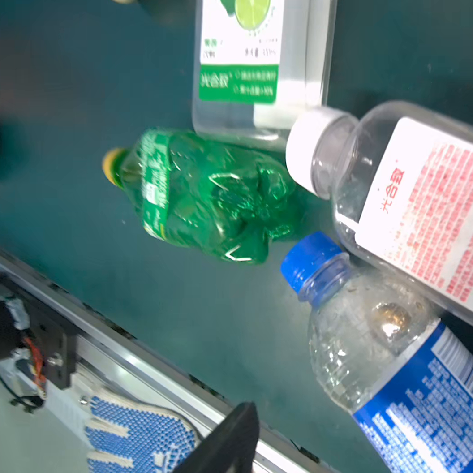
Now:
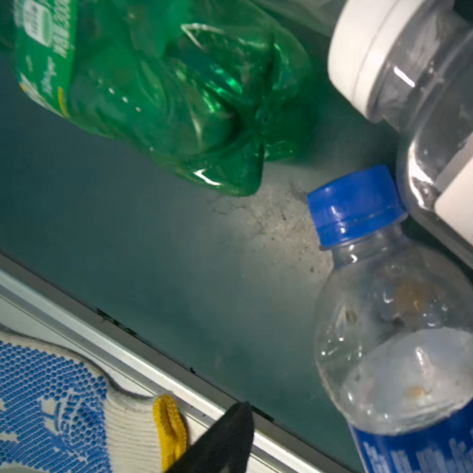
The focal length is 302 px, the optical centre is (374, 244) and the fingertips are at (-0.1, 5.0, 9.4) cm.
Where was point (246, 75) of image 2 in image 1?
[249, 194]
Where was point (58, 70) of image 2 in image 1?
[160, 215]
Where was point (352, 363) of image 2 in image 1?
[340, 366]
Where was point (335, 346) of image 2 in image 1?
[328, 360]
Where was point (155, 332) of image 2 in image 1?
[226, 387]
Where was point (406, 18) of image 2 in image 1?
[321, 133]
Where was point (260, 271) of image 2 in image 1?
[286, 322]
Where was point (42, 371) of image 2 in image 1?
[155, 430]
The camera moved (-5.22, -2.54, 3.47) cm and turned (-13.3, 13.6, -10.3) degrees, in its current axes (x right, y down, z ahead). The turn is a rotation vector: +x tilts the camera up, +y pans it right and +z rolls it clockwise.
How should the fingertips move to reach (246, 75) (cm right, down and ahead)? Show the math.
Match in image 1: (249, 194)
Lens distortion: small
Corrected for the turn = (249, 194) rotated by (13.3, -13.6, 10.3) degrees = (159, 69)
Parallax in x = 159 - 246 = -87 px
Pixels from centre = 159 - 374 = -215 px
Depth = (focal length * move right - pixels from centre * move ahead) / parallax = (302 * (-5.22) - (-215) * 3.47) / (-87) = (-1576.44 - (-746.05)) / (-87) = -830.39 / (-87) = 9.5 cm
Right of the camera: about -4.1 cm
Down from the camera: about -5.0 cm
From the fingertips = (right, down, depth) - fingertips = (-4.1, -5.0, 9.5) - (-0.1, 5.0, 9.4) = (-4.0, -10.0, 0.1) cm
Between the fingers? no
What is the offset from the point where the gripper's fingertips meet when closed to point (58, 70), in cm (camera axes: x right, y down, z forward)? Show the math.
Match in image 1: (160, 215)
Lens distortion: small
Corrected for the turn = (160, 215) rotated by (13.3, -13.6, 10.3) degrees = (23, 64)
Parallax in x = 23 - 58 = -35 px
Pixels from centre = 23 - 374 = -351 px
Depth = (focal length * move right - pixels from centre * move ahead) / parallax = (302 * (-5.22) - (-351) * 3.47) / (-35) = (-1576.44 - (-1217.97)) / (-35) = -358.47 / (-35) = 10.2 cm
Right of the camera: about -10.8 cm
Down from the camera: about -5.5 cm
From the fingertips = (right, down, depth) - fingertips = (-10.8, -5.5, 10.2) - (-0.1, 5.0, 9.4) = (-10.7, -10.5, 0.8) cm
Between the fingers? no
